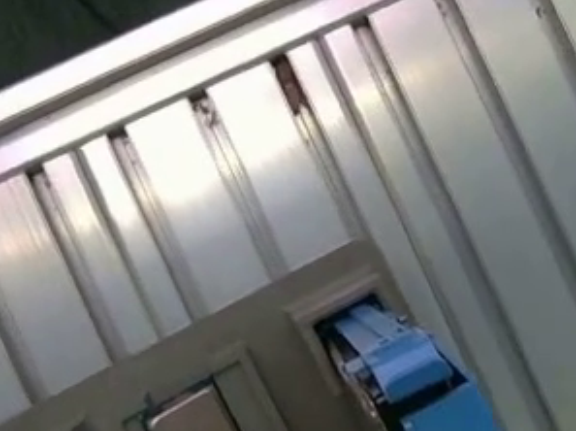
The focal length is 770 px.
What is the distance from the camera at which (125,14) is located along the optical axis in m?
1.19

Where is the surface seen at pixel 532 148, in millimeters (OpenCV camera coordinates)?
(110, -30, 350)

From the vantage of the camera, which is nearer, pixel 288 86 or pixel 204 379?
pixel 204 379

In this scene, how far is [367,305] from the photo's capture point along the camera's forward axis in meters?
0.30

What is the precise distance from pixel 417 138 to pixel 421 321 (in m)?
0.08

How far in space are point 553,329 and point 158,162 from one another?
0.19 metres

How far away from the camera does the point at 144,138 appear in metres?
0.34

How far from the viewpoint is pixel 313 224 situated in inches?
13.58

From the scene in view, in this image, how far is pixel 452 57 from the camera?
13.77 inches

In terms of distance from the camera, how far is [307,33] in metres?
0.35

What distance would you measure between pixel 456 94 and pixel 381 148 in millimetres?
42

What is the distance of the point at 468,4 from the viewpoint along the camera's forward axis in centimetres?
35.1

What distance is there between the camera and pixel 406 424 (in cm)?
18.2

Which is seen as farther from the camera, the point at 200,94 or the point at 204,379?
the point at 200,94

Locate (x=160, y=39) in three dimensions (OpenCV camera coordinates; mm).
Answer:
(-58, -79, 345)

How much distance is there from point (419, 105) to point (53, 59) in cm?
95.5

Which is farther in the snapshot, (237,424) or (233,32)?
(233,32)

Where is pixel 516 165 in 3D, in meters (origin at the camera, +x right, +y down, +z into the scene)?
(0.104, -0.023, 0.352)

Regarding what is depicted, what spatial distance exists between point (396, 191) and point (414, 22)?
0.08m

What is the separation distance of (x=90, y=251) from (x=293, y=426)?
11.8 cm

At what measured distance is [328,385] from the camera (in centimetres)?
32.9
